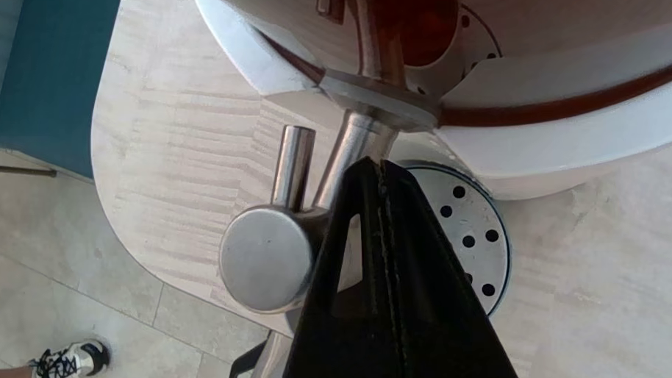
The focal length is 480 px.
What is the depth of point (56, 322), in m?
1.584
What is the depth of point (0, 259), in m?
1.705
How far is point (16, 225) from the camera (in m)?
1.668
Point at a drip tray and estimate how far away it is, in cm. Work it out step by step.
Pixel: (473, 223)
Edge pixels: (432, 161), (507, 286)
Size in pixels = √((507 - 432)² + (286 - 161)²) = 146 px
Actual size ≈ 8.7 cm
Distance = focal length · actual size / size in pixels = 480 · 8.7 / 146 = 28.6 cm
